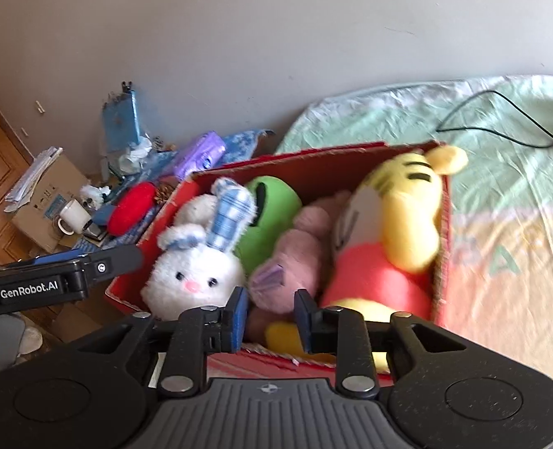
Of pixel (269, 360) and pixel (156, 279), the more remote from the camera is pixel (156, 279).
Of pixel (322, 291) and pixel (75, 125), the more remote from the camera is pixel (75, 125).
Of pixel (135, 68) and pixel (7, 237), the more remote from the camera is pixel (7, 237).
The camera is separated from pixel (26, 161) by 74.7 inches.
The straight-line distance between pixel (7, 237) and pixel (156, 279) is 100.3 inches.
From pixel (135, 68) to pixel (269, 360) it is 39.9 inches.
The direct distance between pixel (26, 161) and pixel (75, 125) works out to 48.8 inches.
